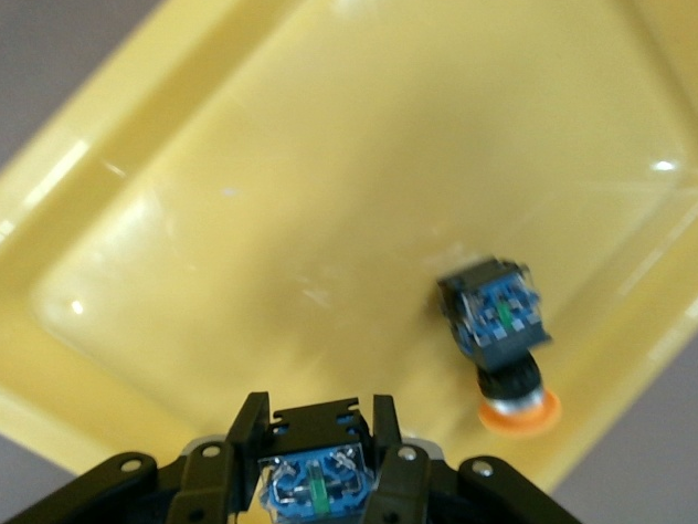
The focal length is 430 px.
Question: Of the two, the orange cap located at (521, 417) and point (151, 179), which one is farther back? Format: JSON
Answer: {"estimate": "orange cap located at (521, 417)"}

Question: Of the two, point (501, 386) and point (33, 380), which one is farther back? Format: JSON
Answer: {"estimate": "point (501, 386)"}

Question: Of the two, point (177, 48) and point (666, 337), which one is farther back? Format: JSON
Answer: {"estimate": "point (666, 337)"}

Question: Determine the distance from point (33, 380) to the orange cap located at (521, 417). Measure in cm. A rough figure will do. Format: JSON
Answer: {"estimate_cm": 21}

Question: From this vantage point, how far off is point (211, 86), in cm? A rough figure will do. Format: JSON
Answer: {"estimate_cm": 17}

